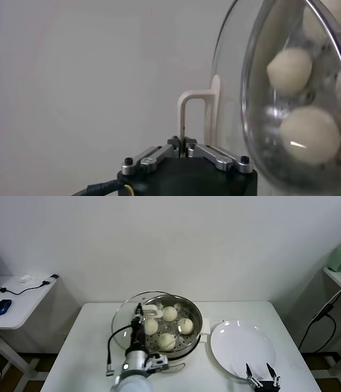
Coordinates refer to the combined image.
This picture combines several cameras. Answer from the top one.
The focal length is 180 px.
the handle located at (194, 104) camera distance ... 55.3 centimetres.
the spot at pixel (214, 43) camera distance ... 51.8 centimetres.
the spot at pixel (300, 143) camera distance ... 17.8 centimetres.
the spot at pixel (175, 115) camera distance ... 56.2 centimetres.
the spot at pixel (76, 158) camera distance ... 60.3 centimetres.
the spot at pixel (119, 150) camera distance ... 59.3 centimetres.
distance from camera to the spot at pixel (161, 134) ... 57.9 centimetres.
